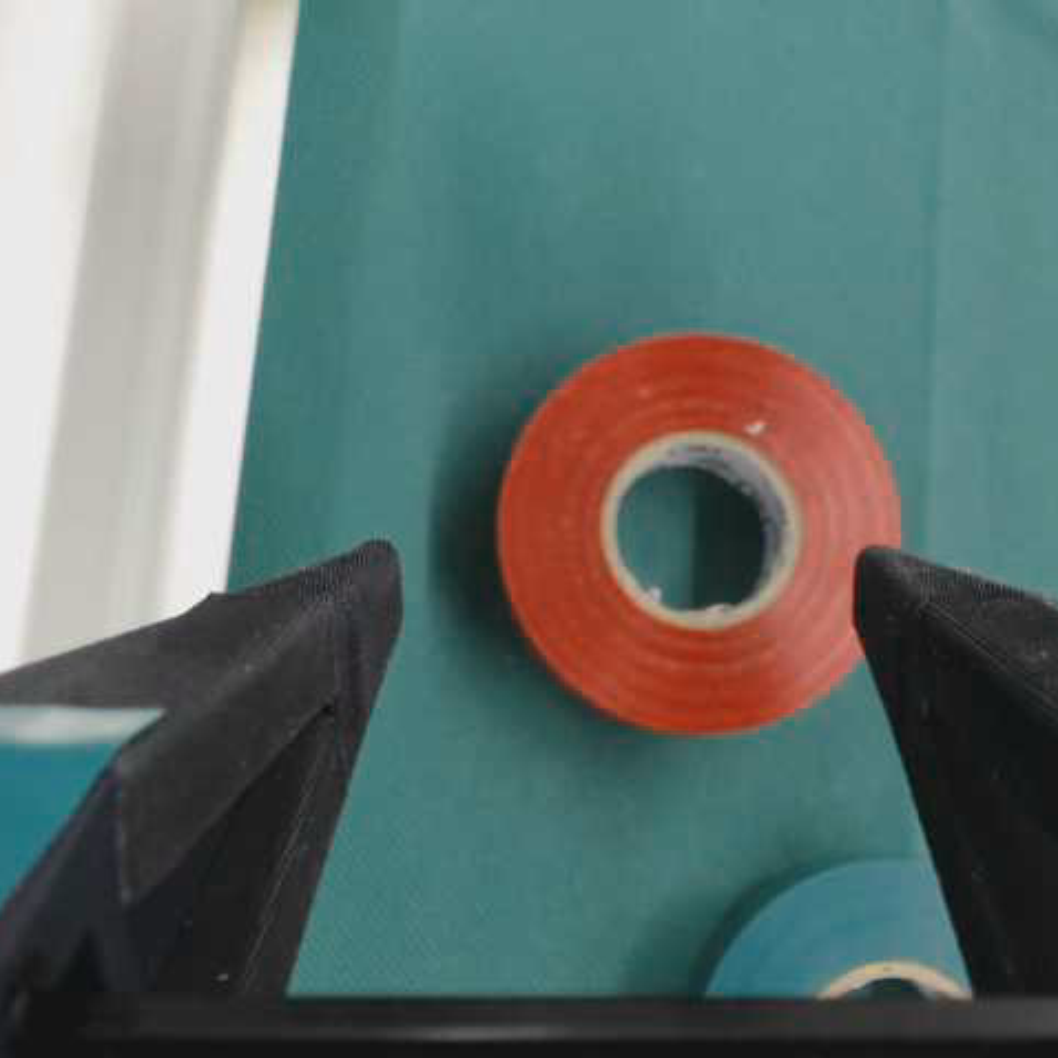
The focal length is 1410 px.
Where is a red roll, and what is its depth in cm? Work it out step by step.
Pixel: (722, 403)
Edge pixels: (631, 723), (755, 344)
Span in pixels = √((755 - 631)² + (723 - 344)²) = 399 px
Real span ≈ 7.3 cm
Distance = focal length · real span / span in pixels = 1410 · 7.3 / 399 = 25.8 cm
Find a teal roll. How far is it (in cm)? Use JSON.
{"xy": [862, 928], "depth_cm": 24.6}
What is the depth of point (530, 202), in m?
0.281
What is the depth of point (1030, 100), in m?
0.298
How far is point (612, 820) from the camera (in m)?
0.260
